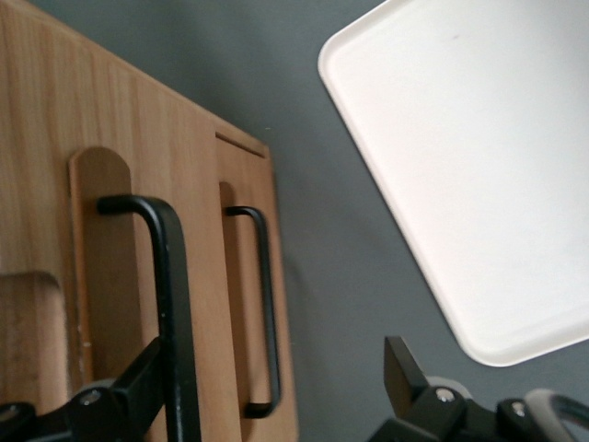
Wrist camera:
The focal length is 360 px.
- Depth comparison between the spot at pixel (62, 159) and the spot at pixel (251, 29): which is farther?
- The spot at pixel (251, 29) is the farther one.
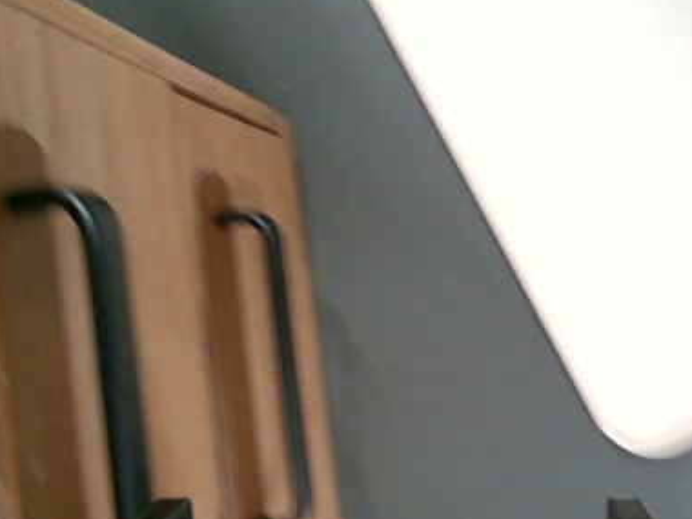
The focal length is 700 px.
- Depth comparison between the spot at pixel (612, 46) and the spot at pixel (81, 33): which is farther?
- The spot at pixel (612, 46) is the farther one.
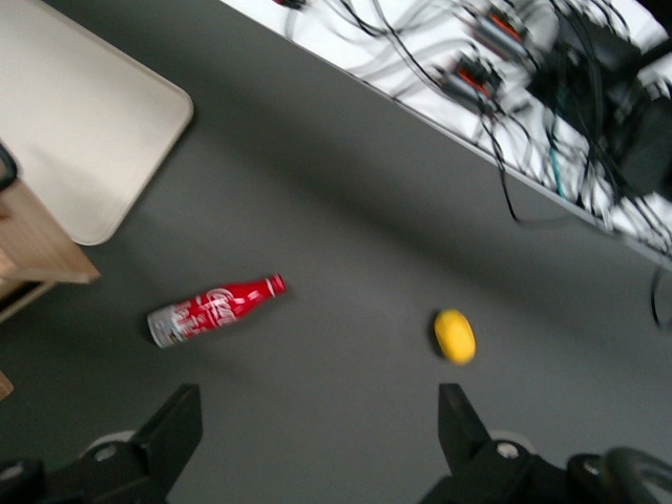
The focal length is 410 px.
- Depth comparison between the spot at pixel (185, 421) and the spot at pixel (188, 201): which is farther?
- The spot at pixel (188, 201) is the farther one.
